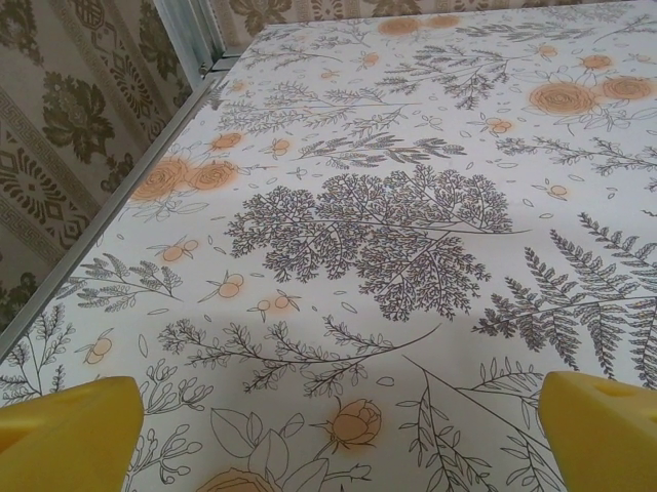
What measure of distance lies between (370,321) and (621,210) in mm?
140

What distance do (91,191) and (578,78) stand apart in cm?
39.1

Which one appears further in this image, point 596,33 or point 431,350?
point 596,33

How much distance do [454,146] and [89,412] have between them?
0.24 m

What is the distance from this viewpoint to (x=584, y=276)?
0.18 m

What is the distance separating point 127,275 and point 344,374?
13.7 centimetres

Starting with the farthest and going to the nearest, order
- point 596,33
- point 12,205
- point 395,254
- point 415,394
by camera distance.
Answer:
point 596,33 → point 12,205 → point 395,254 → point 415,394

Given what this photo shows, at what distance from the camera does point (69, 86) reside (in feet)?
1.03

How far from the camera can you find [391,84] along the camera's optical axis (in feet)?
1.03

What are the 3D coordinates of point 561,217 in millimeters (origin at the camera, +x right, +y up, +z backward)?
(117, 15, -203)

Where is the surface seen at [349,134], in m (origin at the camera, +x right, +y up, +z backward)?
(0.012, 0.078, -0.277)

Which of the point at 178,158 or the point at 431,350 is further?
the point at 178,158

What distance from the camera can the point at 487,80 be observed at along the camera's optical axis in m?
0.29

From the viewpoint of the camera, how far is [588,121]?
0.814 ft

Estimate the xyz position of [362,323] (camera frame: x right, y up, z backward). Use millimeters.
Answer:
(14, -35, -181)

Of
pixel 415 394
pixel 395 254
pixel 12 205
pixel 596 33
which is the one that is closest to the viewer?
pixel 415 394

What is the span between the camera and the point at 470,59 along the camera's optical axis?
320 millimetres

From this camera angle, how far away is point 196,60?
0.45m

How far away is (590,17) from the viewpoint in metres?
0.34

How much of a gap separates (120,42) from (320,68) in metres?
0.19

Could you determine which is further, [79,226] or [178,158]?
[79,226]

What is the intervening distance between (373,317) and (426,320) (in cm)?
2.4

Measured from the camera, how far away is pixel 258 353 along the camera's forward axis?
179 millimetres
